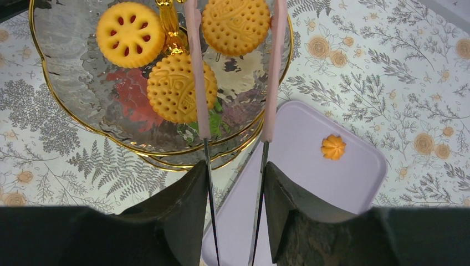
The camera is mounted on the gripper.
Relative to the camera, what is the 3D location of the orange biscuit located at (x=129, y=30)? Give three values in mm along the axes x right, y down, z forward.

[-71, -70, 158]

